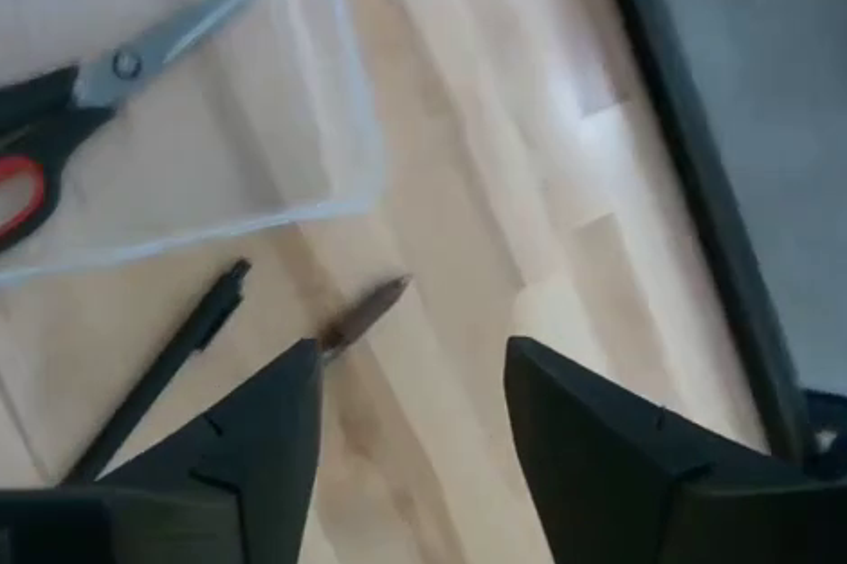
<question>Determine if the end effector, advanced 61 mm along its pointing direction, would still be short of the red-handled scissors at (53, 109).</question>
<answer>yes</answer>
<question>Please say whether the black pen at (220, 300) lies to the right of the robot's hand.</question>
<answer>no</answer>
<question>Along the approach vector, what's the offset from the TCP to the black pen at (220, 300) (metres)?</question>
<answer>0.135 m more.</answer>
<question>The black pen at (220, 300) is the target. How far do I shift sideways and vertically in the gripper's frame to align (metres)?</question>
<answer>Move 0.076 m left and 0.043 m down.</answer>
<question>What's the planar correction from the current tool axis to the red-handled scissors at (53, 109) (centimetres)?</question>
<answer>It's 13.5 cm left and 3.6 cm up.</answer>
